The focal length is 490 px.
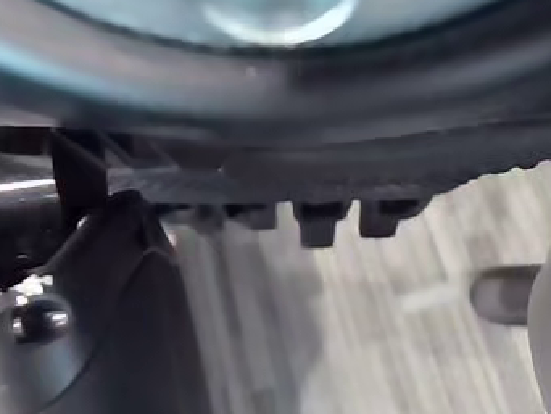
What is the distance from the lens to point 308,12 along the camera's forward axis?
52 mm

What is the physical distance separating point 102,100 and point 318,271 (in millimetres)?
599

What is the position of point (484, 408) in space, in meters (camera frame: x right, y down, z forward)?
(0.244, 0.237, 0.573)

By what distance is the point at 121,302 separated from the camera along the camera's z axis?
58 mm

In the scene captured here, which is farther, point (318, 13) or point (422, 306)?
point (422, 306)

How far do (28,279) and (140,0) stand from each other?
31mm

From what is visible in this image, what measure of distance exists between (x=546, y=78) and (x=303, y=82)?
0.094ft

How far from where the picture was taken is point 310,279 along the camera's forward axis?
0.639 meters

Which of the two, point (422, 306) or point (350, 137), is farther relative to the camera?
point (422, 306)

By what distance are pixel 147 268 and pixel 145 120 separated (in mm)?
21

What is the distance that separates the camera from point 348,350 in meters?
0.610

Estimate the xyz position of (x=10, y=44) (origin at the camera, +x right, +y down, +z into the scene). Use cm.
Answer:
(-2.7, -1.7, 5.0)

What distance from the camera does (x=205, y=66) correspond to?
54 millimetres

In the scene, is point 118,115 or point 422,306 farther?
point 422,306

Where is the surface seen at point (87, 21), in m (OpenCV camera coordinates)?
(-0.020, -0.019, 0.051)

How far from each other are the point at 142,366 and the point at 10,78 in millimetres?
37

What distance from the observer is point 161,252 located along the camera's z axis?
2.77 inches

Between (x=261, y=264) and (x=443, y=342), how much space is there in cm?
24.5

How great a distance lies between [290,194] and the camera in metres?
0.085

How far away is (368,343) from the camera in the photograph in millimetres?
609

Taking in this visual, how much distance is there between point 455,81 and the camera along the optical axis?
2.29 inches
